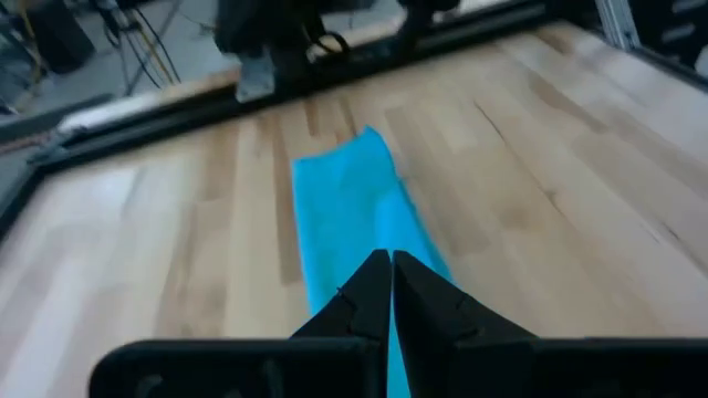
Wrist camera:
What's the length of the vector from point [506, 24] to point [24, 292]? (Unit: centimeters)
60.6cm

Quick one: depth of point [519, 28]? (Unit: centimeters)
46.3cm

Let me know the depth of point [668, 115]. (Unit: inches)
12.2in

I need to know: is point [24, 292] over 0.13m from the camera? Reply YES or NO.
YES

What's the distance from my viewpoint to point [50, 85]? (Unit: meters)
3.237m

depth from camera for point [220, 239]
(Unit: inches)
12.8in

